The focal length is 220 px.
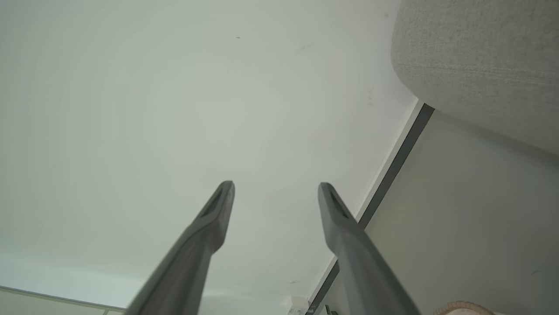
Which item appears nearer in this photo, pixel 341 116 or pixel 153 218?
pixel 341 116

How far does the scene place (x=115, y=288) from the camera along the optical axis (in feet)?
3.092

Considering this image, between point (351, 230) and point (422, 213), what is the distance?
0.657 metres

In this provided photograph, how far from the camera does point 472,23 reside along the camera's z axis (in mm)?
188

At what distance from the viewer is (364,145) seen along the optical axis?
2.219ft

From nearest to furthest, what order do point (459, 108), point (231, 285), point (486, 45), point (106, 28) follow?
point (486, 45) < point (459, 108) < point (106, 28) < point (231, 285)

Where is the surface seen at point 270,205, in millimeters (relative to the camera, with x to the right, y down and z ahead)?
(-32, 113, 770)

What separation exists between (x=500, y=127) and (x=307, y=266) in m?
0.847

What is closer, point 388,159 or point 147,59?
point 147,59

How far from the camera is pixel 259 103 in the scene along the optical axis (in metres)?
0.599

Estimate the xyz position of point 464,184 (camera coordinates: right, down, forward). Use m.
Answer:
(0.449, 0.026, 0.502)

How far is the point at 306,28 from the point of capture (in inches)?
20.38

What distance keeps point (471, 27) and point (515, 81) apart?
0.067 meters

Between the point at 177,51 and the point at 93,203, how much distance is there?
0.597 meters

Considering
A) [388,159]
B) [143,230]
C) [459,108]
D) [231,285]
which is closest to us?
[459,108]

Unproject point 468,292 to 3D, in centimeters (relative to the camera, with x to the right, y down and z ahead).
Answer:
(41.2, 25.7, 44.1)

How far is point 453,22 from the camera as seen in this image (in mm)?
208

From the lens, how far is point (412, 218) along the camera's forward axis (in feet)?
2.096

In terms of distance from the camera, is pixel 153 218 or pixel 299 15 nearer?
pixel 299 15

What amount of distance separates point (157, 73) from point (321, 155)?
0.514 metres

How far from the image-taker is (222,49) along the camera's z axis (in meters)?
0.532

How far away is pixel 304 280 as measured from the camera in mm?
983

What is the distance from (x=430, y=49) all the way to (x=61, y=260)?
1321mm
